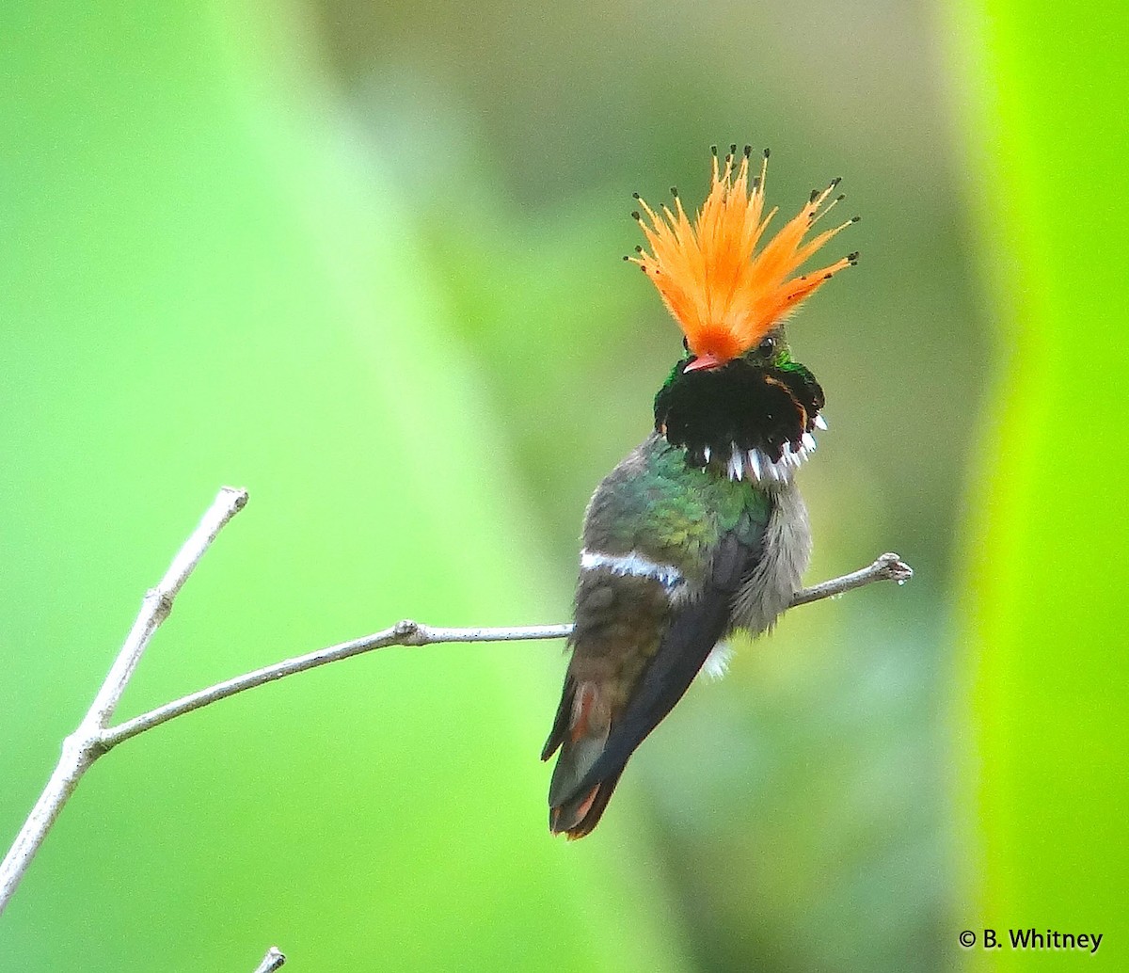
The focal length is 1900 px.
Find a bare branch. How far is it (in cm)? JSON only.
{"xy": [429, 639], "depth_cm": 19.4}
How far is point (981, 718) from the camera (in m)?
0.23
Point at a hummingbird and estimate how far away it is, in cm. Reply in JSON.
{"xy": [693, 484], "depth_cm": 21.0}
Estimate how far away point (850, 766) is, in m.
0.24
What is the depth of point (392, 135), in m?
0.26
